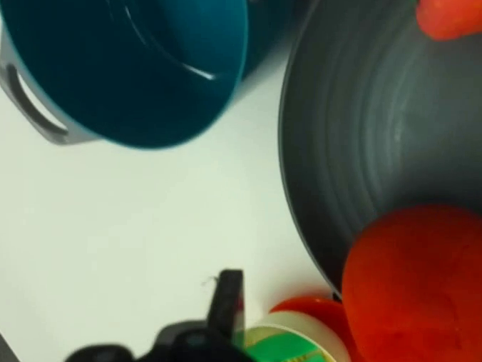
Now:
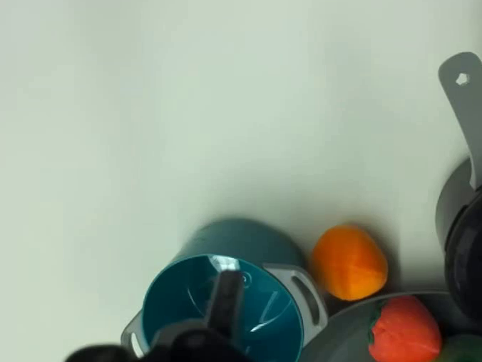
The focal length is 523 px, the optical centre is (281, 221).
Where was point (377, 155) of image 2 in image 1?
out of view
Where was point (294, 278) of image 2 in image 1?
out of view
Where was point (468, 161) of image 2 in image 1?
out of view
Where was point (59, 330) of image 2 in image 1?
[32, 150]
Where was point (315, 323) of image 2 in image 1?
out of view
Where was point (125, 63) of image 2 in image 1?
out of view
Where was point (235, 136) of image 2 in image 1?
out of view
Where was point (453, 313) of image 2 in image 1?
out of view
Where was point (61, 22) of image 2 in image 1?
out of view
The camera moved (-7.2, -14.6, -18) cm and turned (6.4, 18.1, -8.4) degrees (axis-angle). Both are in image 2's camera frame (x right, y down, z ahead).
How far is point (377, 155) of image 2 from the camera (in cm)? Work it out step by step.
Match in image 1: out of view, so can't triangulate
Depth ≈ 38.3 cm
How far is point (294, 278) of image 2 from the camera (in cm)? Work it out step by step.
Match in image 1: out of view, so can't triangulate
Depth ≈ 34.1 cm
